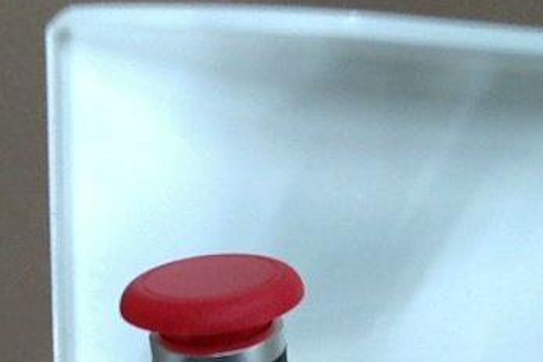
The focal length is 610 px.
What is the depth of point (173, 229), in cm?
19.5
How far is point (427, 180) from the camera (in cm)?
19.7
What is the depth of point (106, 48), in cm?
17.2
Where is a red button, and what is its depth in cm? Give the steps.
Position in the image: (210, 304)
Edges: (126, 320), (302, 285)
Size in the image = √((302 - 126)² + (320 - 285)²) = 179 px
Physical size ≈ 3.9 cm
Distance = focal length · physical size / size in the image = 610 · 3.9 / 179 = 13.3 cm
